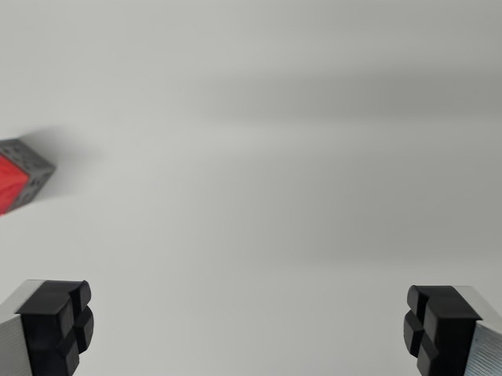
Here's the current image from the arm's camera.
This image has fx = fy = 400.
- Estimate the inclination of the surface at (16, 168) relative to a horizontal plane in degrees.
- 87°
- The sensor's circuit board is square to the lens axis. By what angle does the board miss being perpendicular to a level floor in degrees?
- 79°
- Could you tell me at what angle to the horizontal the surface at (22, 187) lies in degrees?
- 89°
